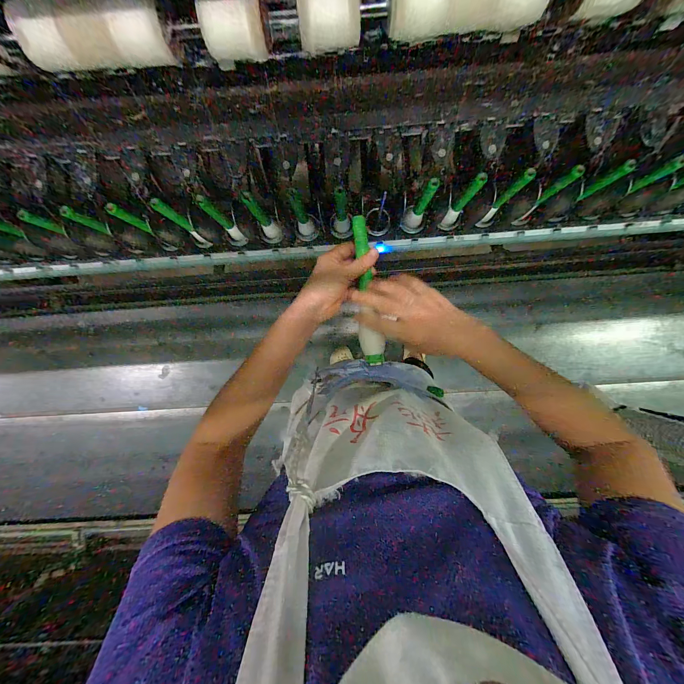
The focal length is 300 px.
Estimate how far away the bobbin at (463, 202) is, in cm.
51.4
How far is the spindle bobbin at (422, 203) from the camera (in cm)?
52.4
